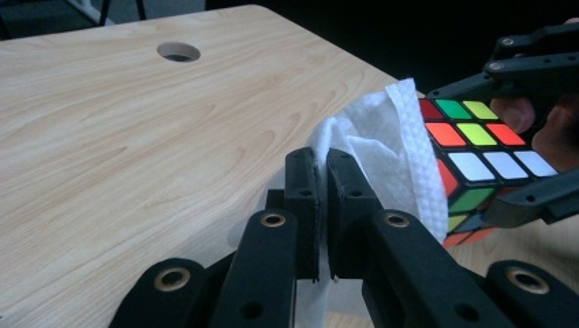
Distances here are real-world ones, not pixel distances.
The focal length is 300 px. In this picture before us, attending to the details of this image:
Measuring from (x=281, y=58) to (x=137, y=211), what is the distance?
0.975 feet

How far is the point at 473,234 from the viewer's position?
0.474 feet

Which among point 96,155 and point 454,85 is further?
point 96,155

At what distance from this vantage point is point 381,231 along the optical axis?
6.6 centimetres

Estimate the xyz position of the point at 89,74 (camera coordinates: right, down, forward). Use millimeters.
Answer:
(-196, -88, 288)

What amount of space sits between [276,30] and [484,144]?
16.61 inches

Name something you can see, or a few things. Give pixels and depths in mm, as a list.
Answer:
- white tissue (383, 152): 111 mm

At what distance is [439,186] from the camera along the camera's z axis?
0.10m

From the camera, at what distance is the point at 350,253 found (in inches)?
3.04

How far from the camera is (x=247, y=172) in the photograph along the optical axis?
0.822 feet

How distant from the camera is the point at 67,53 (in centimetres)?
30.2

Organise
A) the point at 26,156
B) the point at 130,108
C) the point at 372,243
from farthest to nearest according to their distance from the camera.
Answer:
the point at 130,108
the point at 26,156
the point at 372,243

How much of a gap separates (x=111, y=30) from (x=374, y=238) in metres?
0.41

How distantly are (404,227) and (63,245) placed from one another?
0.20 meters

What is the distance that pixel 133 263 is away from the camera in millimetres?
177

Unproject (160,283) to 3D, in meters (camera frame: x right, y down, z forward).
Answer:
(-0.025, 0.023, 0.056)

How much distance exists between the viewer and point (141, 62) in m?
0.32

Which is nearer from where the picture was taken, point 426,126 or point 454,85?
point 426,126
